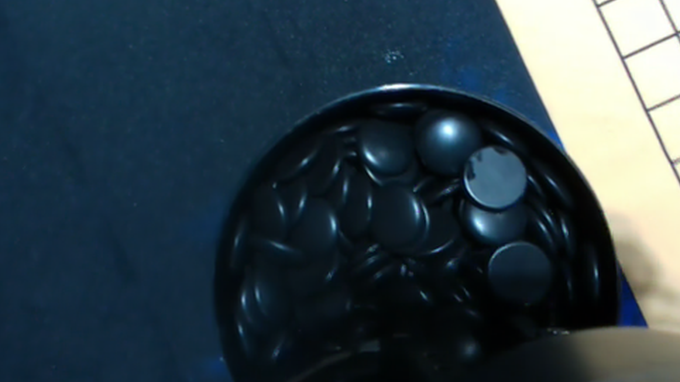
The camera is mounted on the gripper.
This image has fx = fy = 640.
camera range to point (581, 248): 8 inches
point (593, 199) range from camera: 8 inches
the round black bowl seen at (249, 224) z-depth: 8 inches
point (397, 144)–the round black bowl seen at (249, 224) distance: 2 inches
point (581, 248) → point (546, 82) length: 3 inches
